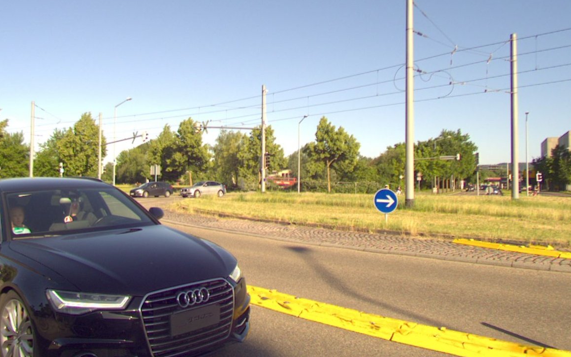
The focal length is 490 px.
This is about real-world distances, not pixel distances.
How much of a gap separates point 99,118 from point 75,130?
35.4ft

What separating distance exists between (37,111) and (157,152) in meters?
23.2

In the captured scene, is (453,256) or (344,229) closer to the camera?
(453,256)

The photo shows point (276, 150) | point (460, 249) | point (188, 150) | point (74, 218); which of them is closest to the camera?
point (74, 218)

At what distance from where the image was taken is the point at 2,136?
38830 mm

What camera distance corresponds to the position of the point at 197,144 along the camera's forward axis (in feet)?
192

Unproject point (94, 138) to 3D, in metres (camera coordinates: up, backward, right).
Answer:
(4.90, -60.56, -24.46)

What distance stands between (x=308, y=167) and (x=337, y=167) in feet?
13.9

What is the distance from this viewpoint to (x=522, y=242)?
407 inches

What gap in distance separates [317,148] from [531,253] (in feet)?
192

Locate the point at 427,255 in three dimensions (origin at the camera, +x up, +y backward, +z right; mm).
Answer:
(-1335, -9408, 2502)

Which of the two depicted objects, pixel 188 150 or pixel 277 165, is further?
pixel 277 165

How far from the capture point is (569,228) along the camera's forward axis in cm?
1381

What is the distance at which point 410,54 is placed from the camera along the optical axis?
2095cm

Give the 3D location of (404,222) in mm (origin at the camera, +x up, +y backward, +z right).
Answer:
(-1215, -14887, 3333)

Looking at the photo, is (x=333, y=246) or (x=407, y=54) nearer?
(x=333, y=246)

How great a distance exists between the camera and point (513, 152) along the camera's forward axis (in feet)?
88.2

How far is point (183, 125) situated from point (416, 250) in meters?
53.5

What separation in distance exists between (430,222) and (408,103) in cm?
702

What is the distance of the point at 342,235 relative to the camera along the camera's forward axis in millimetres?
12379

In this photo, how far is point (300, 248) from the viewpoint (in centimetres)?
1078

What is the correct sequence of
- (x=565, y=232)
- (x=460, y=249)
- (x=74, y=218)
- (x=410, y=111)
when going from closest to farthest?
(x=74, y=218)
(x=460, y=249)
(x=565, y=232)
(x=410, y=111)

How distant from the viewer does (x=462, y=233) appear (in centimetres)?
1146
